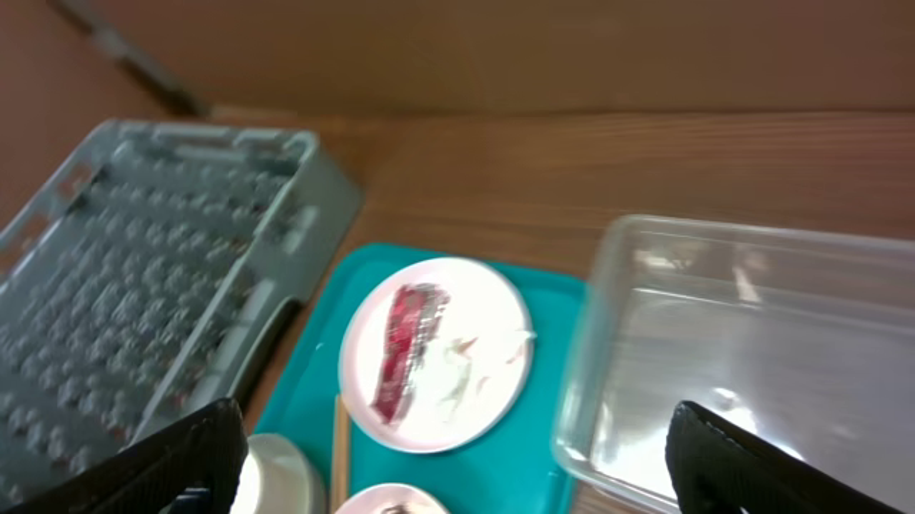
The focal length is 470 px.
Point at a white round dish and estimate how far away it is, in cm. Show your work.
Location: (483, 314)
Opposite edges: (435, 259), (435, 451)
Apparent size = 451 - 259 = 192 px
Actual size ≈ 18.4 cm
Distance from the camera = focal length × actual size / apparent size = 470 × 18.4 / 192 = 45.0 cm
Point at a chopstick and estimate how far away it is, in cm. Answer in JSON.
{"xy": [340, 416], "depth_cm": 44.3}
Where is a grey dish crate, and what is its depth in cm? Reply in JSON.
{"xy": [173, 237], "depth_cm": 63.1}
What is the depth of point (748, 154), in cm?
44.3
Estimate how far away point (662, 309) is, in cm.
39.2
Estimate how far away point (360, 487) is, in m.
0.406
